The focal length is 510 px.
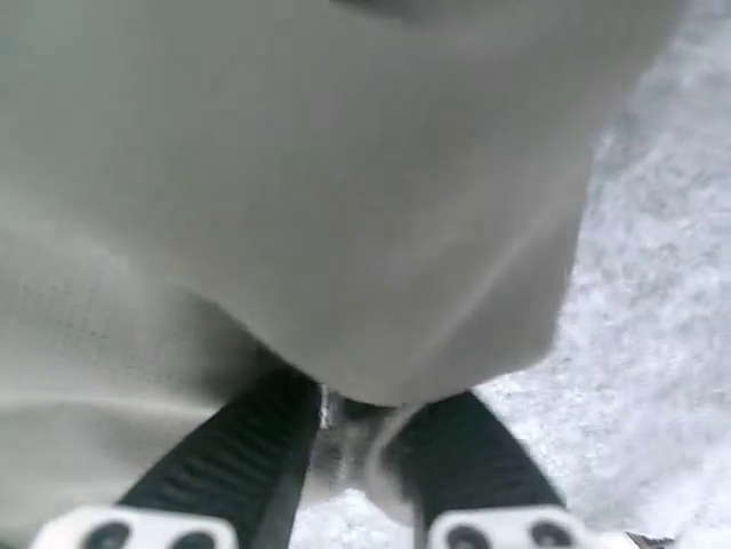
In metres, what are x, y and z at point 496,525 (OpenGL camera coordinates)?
(0.017, -0.036, -0.075)

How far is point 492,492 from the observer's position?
0.08m

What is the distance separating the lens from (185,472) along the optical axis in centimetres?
8.5

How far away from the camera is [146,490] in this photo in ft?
0.27

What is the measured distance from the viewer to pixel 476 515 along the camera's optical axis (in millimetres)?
75

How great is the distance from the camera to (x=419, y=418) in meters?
0.10

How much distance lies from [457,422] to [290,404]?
0.03m

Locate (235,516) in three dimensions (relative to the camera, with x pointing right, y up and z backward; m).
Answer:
(-0.021, -0.036, -0.078)

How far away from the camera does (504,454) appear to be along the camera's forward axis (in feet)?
0.30

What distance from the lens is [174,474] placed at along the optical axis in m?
0.09

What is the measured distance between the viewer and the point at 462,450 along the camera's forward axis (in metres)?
0.09

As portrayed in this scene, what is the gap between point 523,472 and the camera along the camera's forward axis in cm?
8.8

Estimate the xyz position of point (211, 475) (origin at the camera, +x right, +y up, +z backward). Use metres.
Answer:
(-0.027, -0.033, -0.086)
